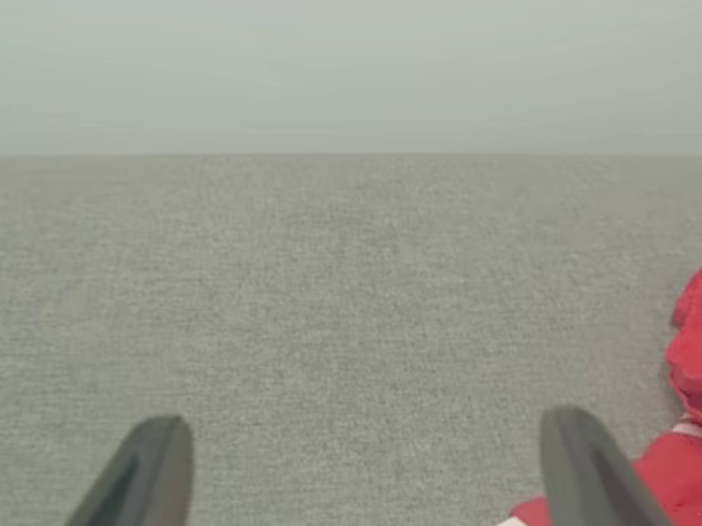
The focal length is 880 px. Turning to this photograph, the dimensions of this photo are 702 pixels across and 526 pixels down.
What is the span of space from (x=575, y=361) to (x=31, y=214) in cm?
25.7

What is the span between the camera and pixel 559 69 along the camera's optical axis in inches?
25.52

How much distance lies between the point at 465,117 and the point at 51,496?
1.552 feet

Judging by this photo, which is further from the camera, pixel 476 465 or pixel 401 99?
pixel 401 99

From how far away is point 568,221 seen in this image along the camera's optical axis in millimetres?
411

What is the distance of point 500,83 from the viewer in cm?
65.3

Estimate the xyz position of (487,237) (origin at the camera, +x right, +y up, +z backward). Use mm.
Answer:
(62, 11, -397)

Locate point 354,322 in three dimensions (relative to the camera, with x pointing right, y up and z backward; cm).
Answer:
(0.1, -2.3, -33.6)

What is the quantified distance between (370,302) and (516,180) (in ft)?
0.477

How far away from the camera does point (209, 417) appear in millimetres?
292

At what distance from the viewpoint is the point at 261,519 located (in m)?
0.255

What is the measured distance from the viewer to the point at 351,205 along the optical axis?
1.410 feet

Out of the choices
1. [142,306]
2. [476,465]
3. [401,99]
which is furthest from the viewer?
[401,99]

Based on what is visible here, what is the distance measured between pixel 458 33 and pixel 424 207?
9.77 inches

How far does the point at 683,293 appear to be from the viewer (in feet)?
1.110

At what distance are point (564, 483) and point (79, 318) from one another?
0.906 ft

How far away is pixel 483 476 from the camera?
0.882ft

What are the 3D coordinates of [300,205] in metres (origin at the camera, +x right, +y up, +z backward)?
(-0.024, 0.027, -0.430)

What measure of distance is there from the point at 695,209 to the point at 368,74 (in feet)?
0.945

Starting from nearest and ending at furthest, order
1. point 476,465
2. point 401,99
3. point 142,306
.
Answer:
point 476,465 → point 142,306 → point 401,99

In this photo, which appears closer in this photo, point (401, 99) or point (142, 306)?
point (142, 306)

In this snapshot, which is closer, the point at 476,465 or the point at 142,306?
the point at 476,465

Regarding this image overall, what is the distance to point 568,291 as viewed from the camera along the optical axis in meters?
0.354
